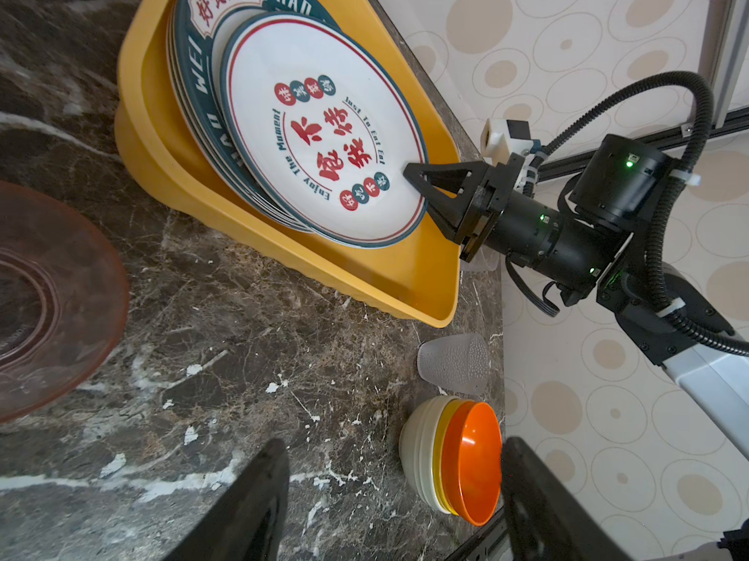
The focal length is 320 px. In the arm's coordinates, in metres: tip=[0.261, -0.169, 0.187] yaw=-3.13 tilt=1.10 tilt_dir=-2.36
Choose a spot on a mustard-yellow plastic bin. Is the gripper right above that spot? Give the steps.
Mustard-yellow plastic bin: pixel (402, 278)
Spot straight below the gripper: (145, 402)
Offset right in the picture ≈ 0.270 m
Offset up in the picture ≈ 0.114 m
Picture right, in the arm's axes = (cos(yaw), sin(yaw)) = (cos(-3.13), sin(-3.13)) = (-1.000, -0.012)
Picture up, in the arm's axes = (-sin(yaw), cos(yaw)) = (0.012, -1.000)
Move = offset right · picture right + offset up · picture up = 0.270 · (-1.000, -0.012) + 0.114 · (0.012, -1.000) = (-0.269, -0.117) m
Goal = tip + move = (0.261, -0.169) + (-0.269, -0.117) = (-0.008, -0.286) m
Distance to move = √((-0.269)² + (-0.117)²) = 0.293 m
Lined up (within 0.02 m)? 0.293 ≥ 0.02, so no
